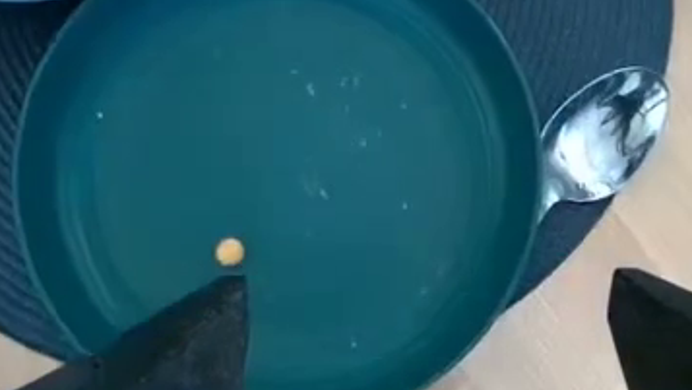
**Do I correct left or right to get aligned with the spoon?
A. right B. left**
A.

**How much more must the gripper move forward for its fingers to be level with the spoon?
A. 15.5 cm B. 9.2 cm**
A.

